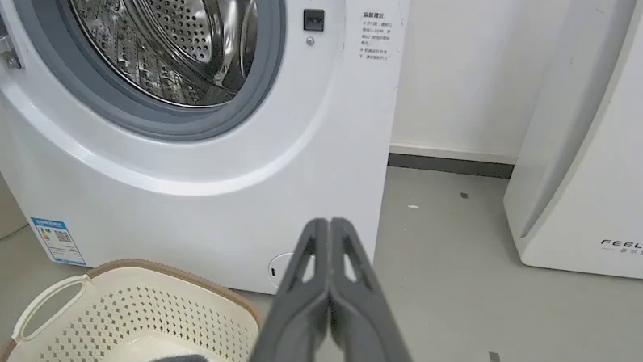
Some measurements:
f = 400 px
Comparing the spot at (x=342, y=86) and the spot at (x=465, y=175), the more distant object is the spot at (x=465, y=175).
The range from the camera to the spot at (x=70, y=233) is 0.69 metres.
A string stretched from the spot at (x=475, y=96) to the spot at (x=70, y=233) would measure 0.91 metres.
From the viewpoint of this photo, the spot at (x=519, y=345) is 0.64 metres away.
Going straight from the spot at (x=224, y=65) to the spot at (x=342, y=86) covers 0.51 metres.
